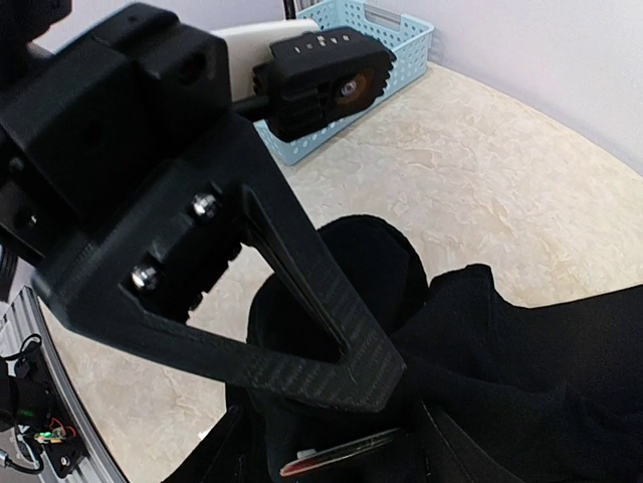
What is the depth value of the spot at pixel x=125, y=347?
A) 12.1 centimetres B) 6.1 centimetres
B)
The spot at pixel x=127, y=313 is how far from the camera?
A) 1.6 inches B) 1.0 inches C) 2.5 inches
C)
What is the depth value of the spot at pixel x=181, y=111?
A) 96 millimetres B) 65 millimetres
B)
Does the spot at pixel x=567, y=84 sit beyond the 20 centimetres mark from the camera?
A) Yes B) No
A)
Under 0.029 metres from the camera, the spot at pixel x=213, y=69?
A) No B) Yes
A)
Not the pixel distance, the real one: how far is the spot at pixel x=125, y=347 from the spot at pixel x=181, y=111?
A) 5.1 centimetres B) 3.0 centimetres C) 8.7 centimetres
A)
